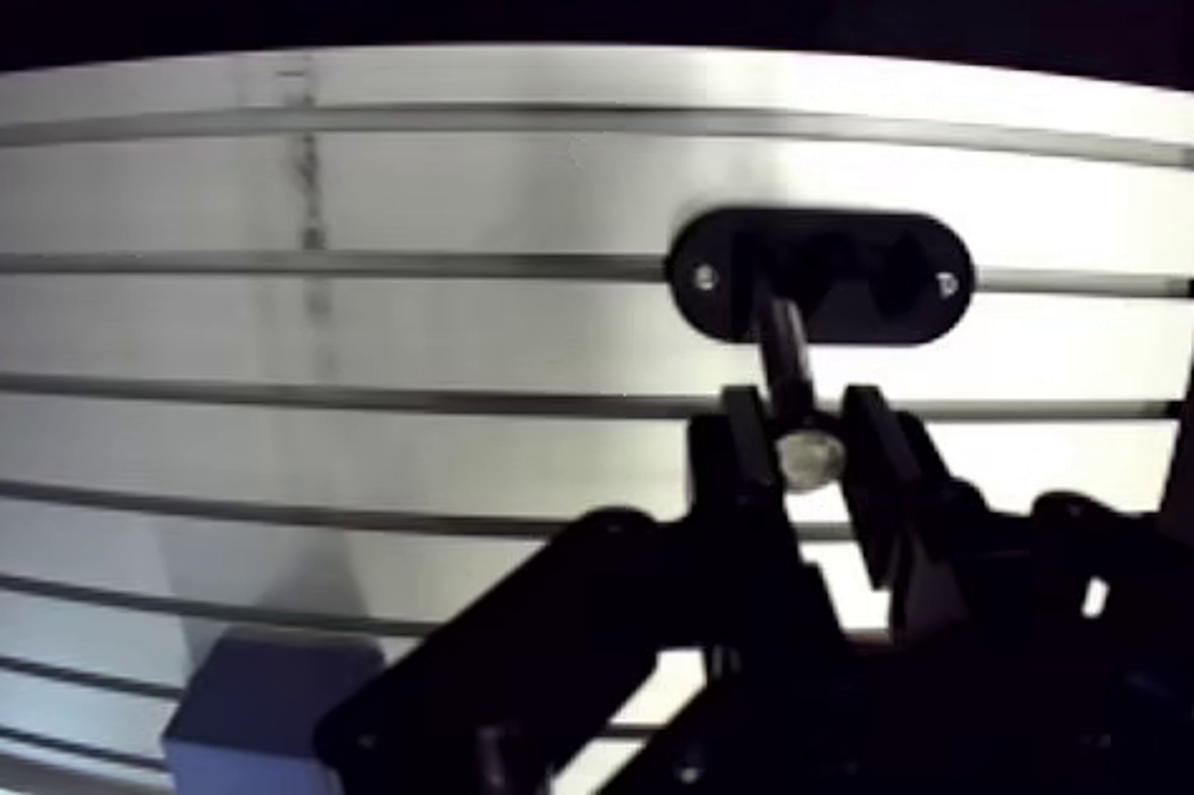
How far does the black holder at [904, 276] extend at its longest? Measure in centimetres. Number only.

10.5

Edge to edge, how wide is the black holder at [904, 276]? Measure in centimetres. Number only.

4.3

